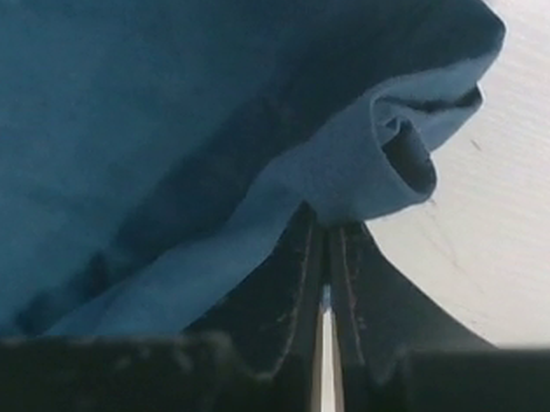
1. Which is further off, pixel (306, 131) or the curled hem seen at (398, 142)?
(A) pixel (306, 131) (B) the curled hem seen at (398, 142)
A
2. Tell me how far into the scene pixel (405, 152) sits, measured from the camera.
(A) 84 mm (B) 154 mm
B
3. From where this photo was taken, how far away is pixel (489, 20)?
(A) 279 mm (B) 111 mm (C) 70 mm (D) 176 mm
D
4. What's the depth of pixel (262, 95) in this frame?
(A) 199 mm (B) 927 mm (C) 429 mm (D) 2002 mm
A
5. I need to know which of pixel (442, 194) and pixel (440, 16) is farther from the camera.
(A) pixel (442, 194) (B) pixel (440, 16)
A
6. Please tell me the depth of pixel (138, 25) as seen from the camera.
(A) 190 mm (B) 99 mm (C) 51 mm (D) 27 mm
A
7. Distance of the curled hem seen at (398, 142) relative to pixel (262, 95)?
(A) 120 mm (B) 175 mm (C) 83 mm (D) 57 mm
D
